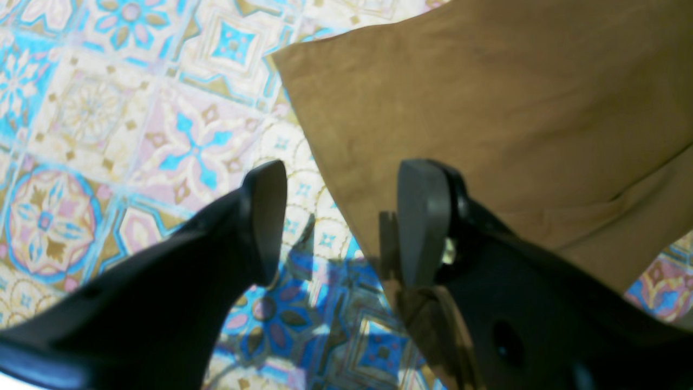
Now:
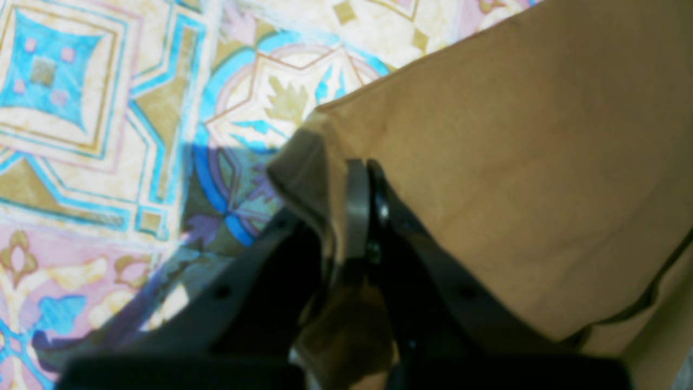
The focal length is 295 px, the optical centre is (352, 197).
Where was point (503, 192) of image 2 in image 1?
[448, 98]
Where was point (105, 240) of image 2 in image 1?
[244, 111]
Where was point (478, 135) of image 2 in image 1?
[427, 67]
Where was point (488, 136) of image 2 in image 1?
[433, 67]
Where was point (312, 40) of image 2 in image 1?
[337, 30]
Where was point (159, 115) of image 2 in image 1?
[272, 62]
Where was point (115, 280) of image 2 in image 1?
[244, 129]
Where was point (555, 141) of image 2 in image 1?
[484, 70]
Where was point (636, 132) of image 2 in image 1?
[554, 63]
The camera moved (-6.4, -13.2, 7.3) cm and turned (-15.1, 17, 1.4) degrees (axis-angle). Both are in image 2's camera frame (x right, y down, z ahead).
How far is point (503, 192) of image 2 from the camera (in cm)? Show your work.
Match in image 1: (448, 98)
Lens distortion: small
Corrected for the turn = (448, 98) rotated by (15.1, -17, -1.4) degrees = (360, 7)
Disparity in y = 7 − 192 = -185 px
Pixels from centre = 7 − 197 = -190 px
Depth = (focal length × move down − pixels from centre × move ahead) ÷ disparity = (295 × (-13.2) − (-190) × 7.3) ÷ (-185) = (-3894 − (-1387)) ÷ (-185) = -2507 ÷ (-185) = 13.6 cm
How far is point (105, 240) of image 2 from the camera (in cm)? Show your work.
Match in image 1: (244, 111)
Lens distortion: small
Corrected for the turn = (244, 111) rotated by (15.1, -17, -1.4) degrees = (98, -6)
Disparity in y = -6 − 240 = -246 px
Pixels from centre = -6 − 197 = -203 px
Depth = (focal length × move down − pixels from centre × move ahead) ÷ disparity = (295 × (-13.2) − (-203) × 7.3) ÷ (-246) = (-3894 − (-1481.9)) ÷ (-246) = -2412.1 ÷ (-246) = 9.8 cm
